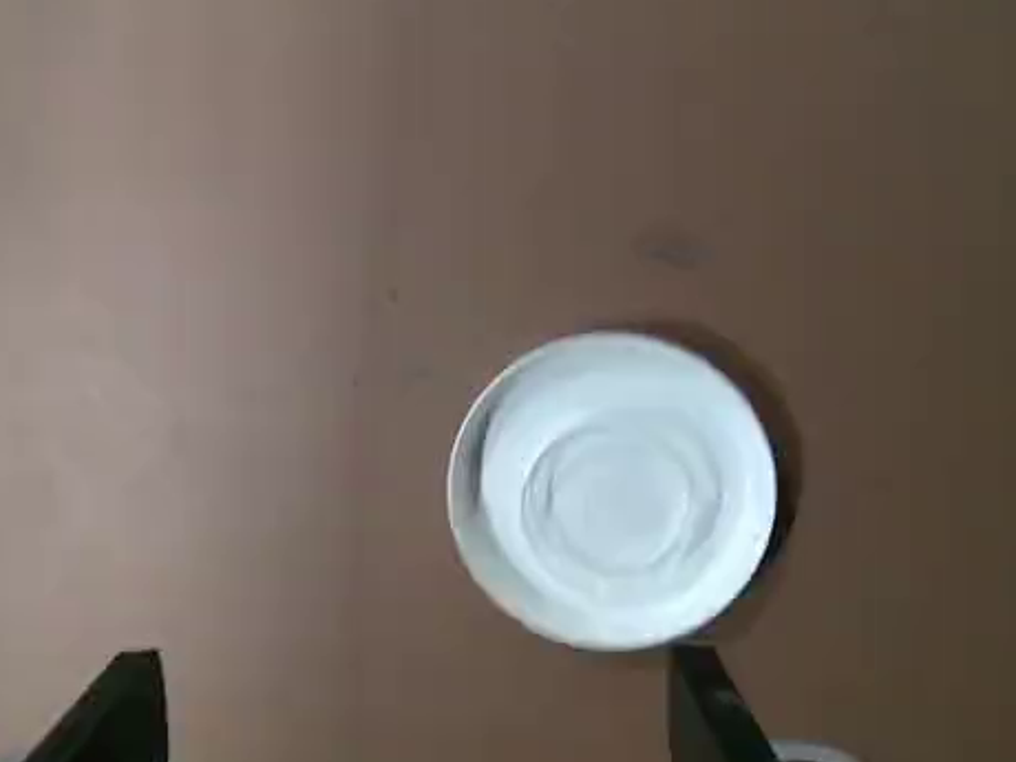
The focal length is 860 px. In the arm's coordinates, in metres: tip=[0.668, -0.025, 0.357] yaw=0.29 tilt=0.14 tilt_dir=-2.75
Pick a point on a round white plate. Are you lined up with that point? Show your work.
Round white plate: pixel (612, 473)
Where the gripper would land: (539, 372)
Error right in the picture ≈ 0.043 m
Error up in the picture ≈ -0.060 m
Picture right, in the arm's axes = (cos(yaw), sin(yaw)) = (cos(0.29), sin(0.29)) = (0.958, 0.286)
Picture up, in the arm's axes = (-sin(yaw), cos(yaw)) = (-0.286, 0.958)
Move = error right × picture right + error up × picture up = 0.043 × (0.958, 0.286) + (-0.060) × (-0.286, 0.958) = (0.058, -0.045) m
New position = tip + move = (0.668, -0.025) + (0.058, -0.045) = (0.726, -0.070) m
Distance to move = √(0.058² + (-0.045)²) = 0.073 m
Lined up (within 0.02 m)? 0.073 ≥ 0.02, so no
